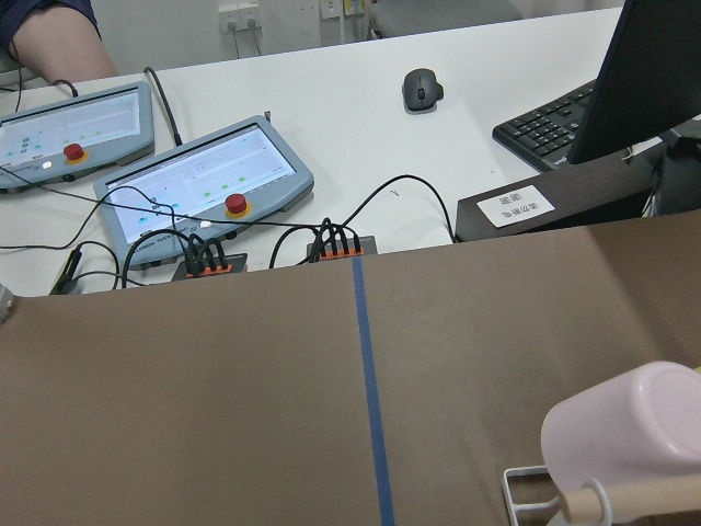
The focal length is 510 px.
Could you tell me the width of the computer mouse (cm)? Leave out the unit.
6.7
